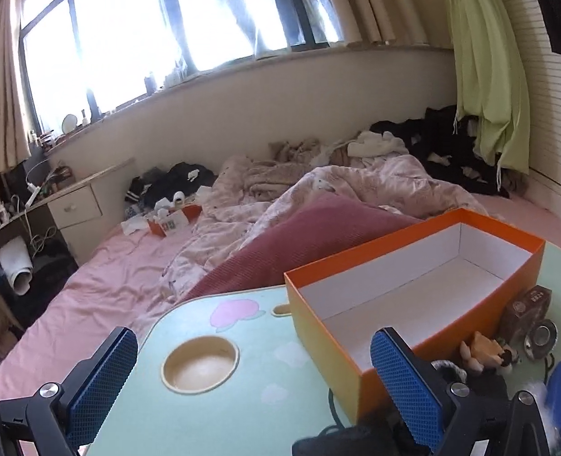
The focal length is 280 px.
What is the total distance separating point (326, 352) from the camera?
16.7cm

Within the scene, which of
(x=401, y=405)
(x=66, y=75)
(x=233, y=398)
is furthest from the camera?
(x=66, y=75)

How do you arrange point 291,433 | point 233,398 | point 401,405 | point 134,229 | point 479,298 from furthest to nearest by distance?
1. point 134,229
2. point 479,298
3. point 233,398
4. point 291,433
5. point 401,405

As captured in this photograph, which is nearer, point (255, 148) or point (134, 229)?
point (134, 229)

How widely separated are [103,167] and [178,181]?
2.057 ft

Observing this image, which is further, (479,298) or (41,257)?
(41,257)

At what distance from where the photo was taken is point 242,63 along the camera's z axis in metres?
1.173

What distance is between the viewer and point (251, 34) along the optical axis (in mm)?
1186

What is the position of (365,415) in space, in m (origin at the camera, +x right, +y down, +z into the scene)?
(0.054, 0.109, 0.134)

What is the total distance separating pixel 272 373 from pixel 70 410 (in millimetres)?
185

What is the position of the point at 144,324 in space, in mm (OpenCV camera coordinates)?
(-289, 205, 521)

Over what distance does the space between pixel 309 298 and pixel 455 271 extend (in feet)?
0.579

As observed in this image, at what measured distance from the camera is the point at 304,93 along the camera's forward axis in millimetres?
1211

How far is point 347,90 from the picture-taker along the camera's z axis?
1.184 metres

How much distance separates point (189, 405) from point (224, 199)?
922 millimetres

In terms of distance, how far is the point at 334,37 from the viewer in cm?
115.7

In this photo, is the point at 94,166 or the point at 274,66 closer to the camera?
the point at 274,66

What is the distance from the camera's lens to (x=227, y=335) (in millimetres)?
266

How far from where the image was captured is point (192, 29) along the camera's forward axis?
1173mm

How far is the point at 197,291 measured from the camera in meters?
0.373

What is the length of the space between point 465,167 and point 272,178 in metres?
0.831

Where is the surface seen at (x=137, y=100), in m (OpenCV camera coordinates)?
(-0.778, -0.741, 1.312)

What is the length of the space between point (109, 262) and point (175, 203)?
365 millimetres
